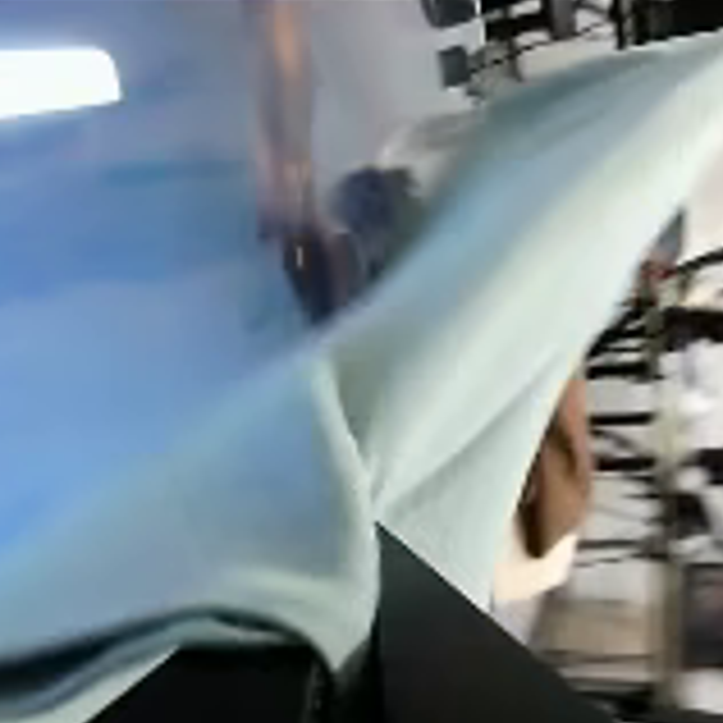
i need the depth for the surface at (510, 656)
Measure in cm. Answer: 12.5
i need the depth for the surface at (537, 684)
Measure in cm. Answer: 11.9
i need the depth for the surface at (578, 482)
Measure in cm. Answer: 100.6
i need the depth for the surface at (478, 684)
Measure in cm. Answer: 11.9
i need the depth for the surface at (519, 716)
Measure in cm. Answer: 11.3
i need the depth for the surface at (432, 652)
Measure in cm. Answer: 12.6
